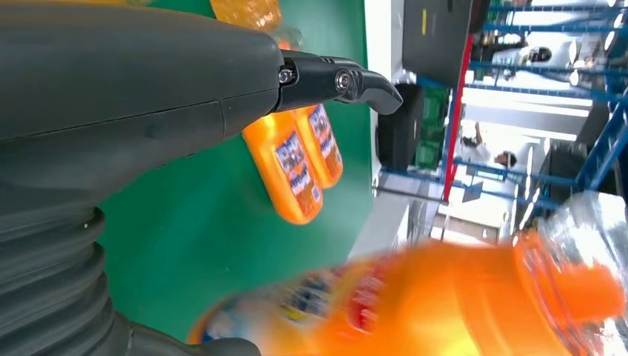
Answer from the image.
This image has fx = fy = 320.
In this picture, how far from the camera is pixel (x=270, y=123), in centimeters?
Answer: 41.2
